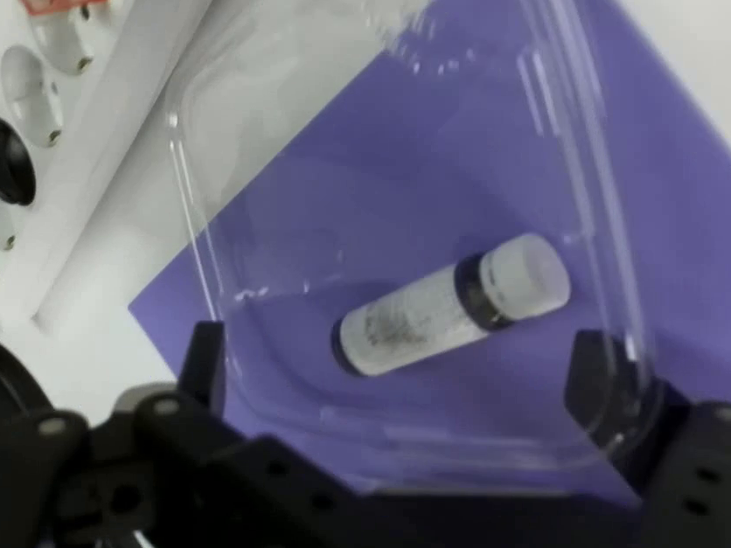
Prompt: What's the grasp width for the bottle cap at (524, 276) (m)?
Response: approx. 0.023m

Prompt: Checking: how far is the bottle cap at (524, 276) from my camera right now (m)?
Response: approx. 0.173m

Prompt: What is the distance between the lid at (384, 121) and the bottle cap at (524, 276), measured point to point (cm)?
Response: approx. 6.7cm

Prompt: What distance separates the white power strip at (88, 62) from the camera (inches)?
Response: approx. 9.0in

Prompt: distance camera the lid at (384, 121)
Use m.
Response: approx. 0.205m

